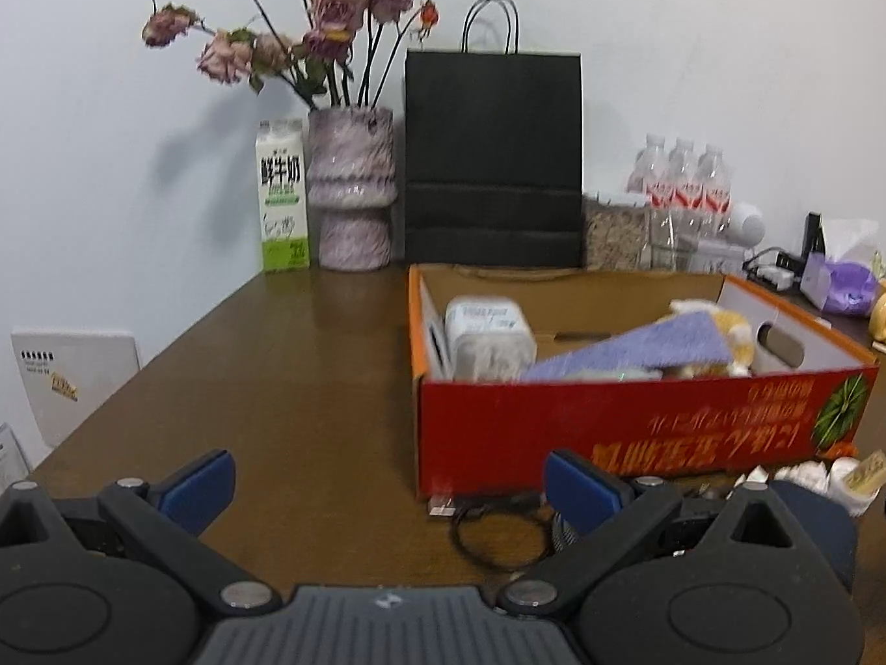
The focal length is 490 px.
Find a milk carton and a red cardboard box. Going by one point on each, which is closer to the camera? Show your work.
Milk carton: pixel (283, 196), depth ~ 69.4 cm
Red cardboard box: pixel (642, 418), depth ~ 21.5 cm
Compare the depths: 21.5 < 69.4
Closer: red cardboard box
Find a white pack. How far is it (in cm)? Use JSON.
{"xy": [488, 336], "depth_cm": 35.3}
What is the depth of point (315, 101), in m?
0.659
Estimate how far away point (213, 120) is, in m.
0.755
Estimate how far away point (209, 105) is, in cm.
74.6
